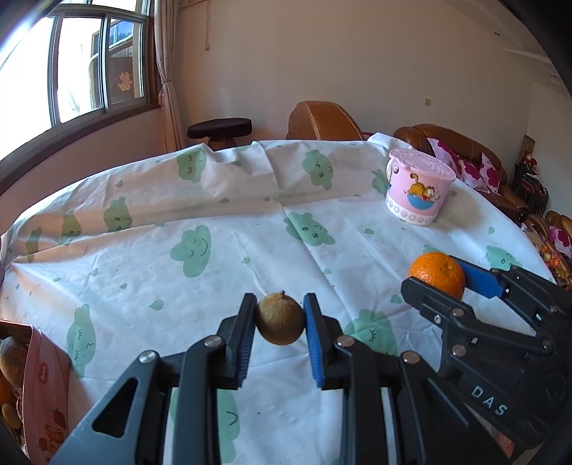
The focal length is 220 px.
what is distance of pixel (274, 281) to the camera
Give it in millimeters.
Roughly 183 mm
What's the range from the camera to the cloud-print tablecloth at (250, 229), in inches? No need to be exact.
Roughly 9 in
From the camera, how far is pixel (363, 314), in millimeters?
Roughly 155 mm
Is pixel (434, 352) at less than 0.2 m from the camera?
Yep
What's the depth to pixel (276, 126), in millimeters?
Roughly 2096 mm
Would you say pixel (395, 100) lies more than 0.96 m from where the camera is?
Yep
